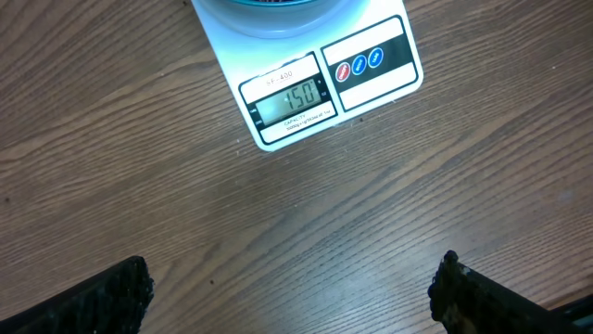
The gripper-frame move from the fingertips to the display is 0.2 cm to the right, 1.4 cm up and 18.2 cm forward.
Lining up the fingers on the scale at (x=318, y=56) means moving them 1.7 cm to the right and 4.6 cm up.
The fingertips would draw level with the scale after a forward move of 18.8 cm.
